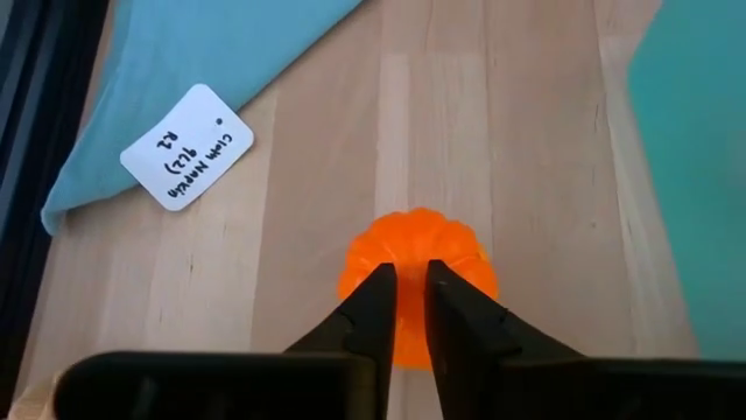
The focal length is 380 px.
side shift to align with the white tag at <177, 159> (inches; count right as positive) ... -3.8
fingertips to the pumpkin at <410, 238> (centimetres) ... 1.4
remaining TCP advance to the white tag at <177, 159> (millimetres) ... 63
